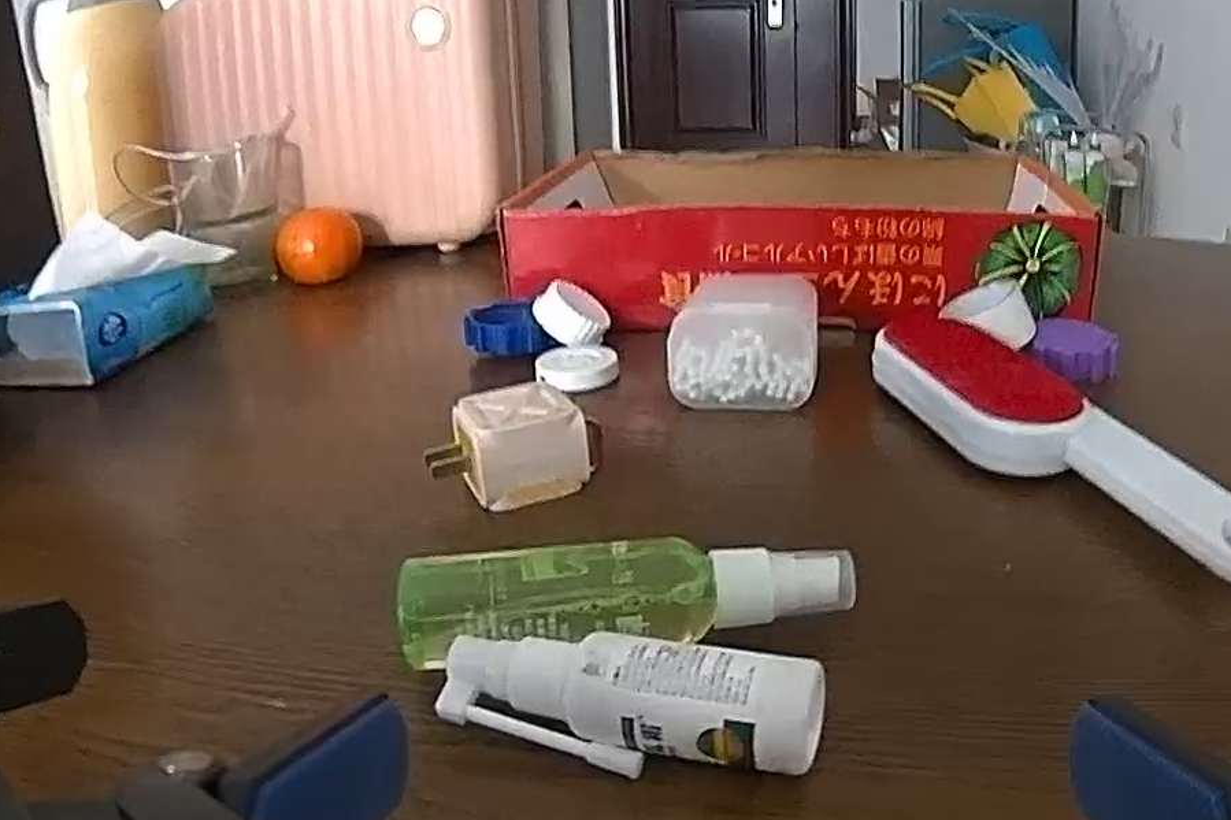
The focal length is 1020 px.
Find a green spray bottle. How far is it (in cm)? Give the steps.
Pixel: (659, 587)
Edge pixels: (397, 615), (853, 568)
Size in the image = sqrt((853 - 397)^2 + (615 - 568)^2) = 458 px
Real size: about 13.0 cm
Distance from the camera = focal length * real size / size in the image = 1020 * 13.0 / 458 = 29.0 cm
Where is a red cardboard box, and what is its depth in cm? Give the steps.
Pixel: (887, 229)
Edge pixels: (502, 242), (1101, 234)
Size in the image = sqrt((1101 - 502)^2 + (242 - 234)^2) = 599 px
Real size: about 32.7 cm
Distance from the camera = focal length * real size / size in the image = 1020 * 32.7 / 599 = 55.7 cm
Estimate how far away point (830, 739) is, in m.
0.257
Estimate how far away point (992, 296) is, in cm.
50.4
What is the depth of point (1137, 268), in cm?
69.1
